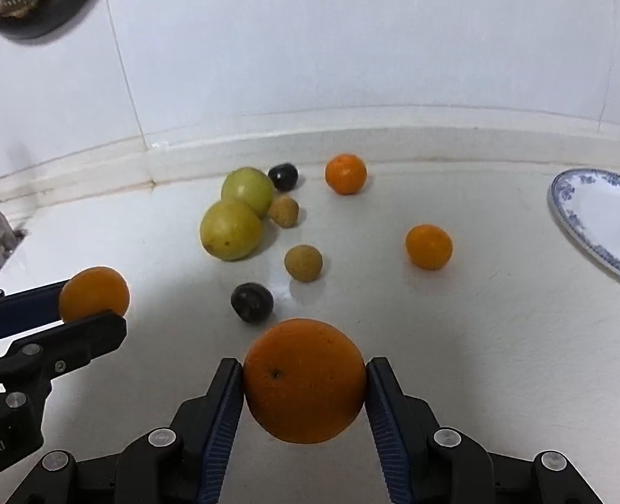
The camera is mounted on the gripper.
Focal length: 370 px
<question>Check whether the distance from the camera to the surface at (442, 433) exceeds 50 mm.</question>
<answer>yes</answer>
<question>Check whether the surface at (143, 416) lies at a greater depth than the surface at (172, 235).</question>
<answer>no</answer>
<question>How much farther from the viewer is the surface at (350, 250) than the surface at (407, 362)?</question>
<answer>83 mm</answer>
